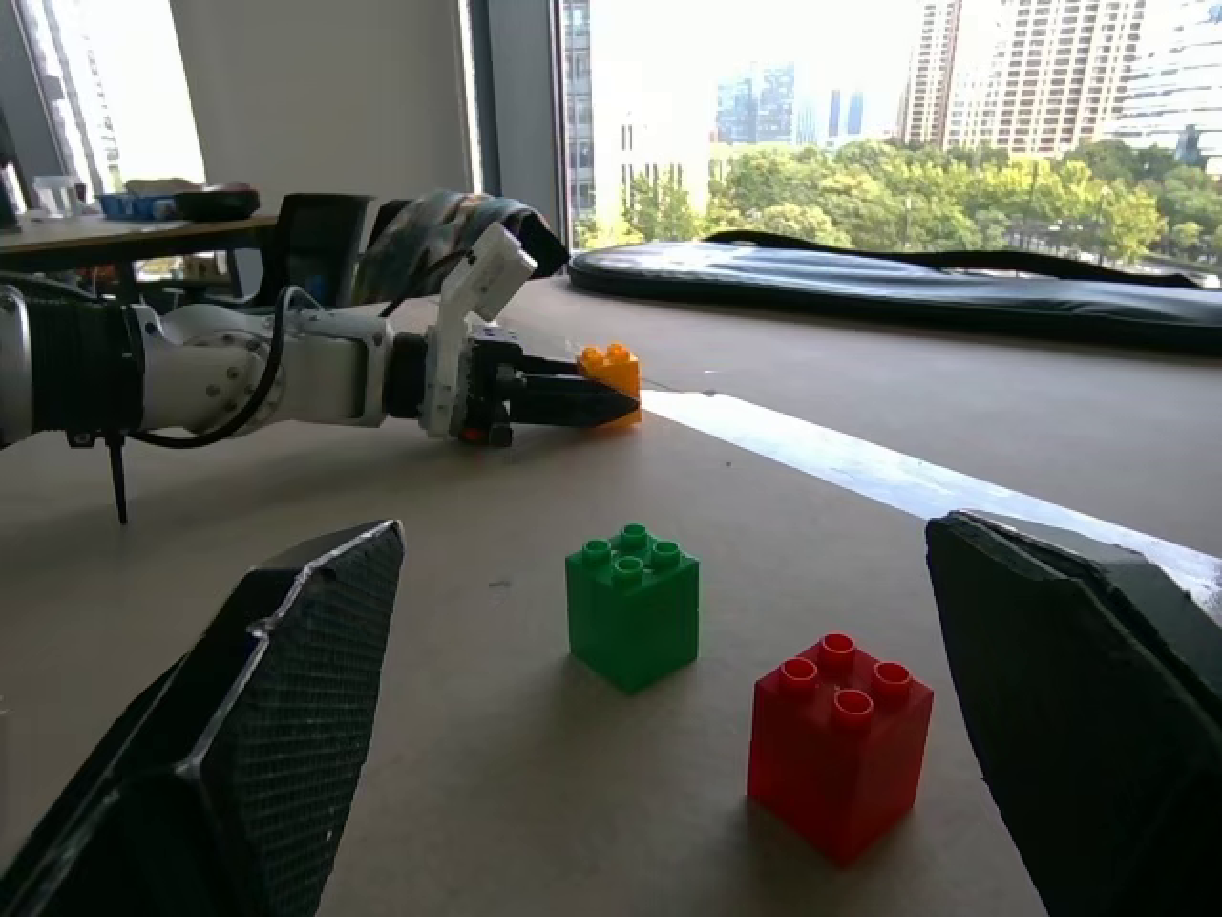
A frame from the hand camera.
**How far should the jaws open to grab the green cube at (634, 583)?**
~0.041m

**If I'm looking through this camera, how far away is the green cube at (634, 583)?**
~0.224m

